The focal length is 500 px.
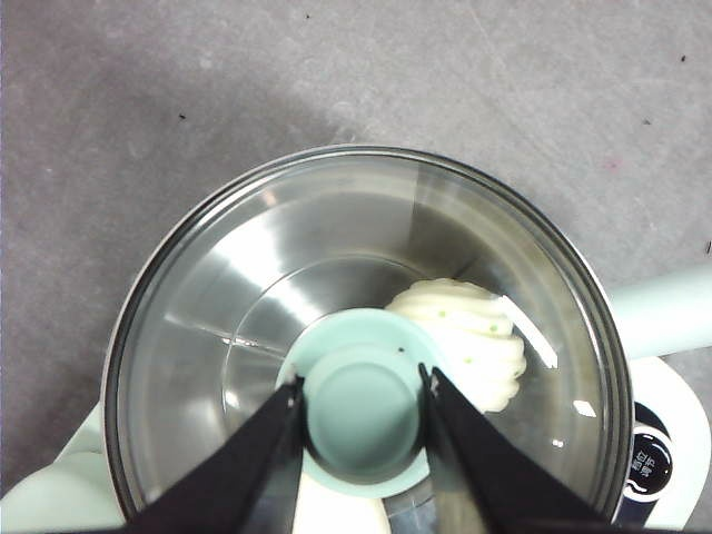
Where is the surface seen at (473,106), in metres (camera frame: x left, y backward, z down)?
(-0.070, -0.326, -0.104)

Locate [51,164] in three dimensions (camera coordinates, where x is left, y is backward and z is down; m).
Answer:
(0.193, -0.313, -0.064)

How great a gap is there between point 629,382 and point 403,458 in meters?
0.081

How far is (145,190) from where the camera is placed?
1.024ft

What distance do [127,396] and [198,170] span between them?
0.627 ft

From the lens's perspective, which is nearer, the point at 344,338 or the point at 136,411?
the point at 344,338

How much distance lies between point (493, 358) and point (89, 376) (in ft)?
0.793

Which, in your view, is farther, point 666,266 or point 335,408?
point 666,266

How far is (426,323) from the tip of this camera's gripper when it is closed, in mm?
60

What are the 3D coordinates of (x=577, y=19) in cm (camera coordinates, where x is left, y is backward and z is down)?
(-14.1, -33.6, -16.4)

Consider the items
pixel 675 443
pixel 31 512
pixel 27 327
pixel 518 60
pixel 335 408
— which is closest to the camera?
pixel 335 408

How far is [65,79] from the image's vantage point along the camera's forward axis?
12.64 inches

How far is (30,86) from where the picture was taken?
1.050 ft

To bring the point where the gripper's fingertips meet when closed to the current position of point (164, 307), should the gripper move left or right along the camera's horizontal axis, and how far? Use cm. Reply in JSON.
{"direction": "left", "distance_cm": 6.4}

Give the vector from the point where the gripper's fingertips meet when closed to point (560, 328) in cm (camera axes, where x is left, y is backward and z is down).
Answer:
(-6.1, -3.7, -1.0)

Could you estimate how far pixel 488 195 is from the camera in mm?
165

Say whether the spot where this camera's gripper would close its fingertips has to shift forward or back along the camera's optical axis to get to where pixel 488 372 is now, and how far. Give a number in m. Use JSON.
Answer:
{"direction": "forward", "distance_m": 0.046}

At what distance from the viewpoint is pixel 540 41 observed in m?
0.333

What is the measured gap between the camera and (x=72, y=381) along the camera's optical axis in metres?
0.295

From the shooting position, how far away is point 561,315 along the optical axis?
0.160 metres

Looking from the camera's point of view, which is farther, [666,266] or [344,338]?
[666,266]

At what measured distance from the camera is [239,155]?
31.7 cm

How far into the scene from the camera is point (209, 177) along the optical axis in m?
0.314

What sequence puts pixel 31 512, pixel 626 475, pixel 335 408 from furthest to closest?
1. pixel 31 512
2. pixel 626 475
3. pixel 335 408

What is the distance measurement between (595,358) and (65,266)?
0.960 feet

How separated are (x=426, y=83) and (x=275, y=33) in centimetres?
10.3

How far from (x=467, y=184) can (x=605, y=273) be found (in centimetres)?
18.9
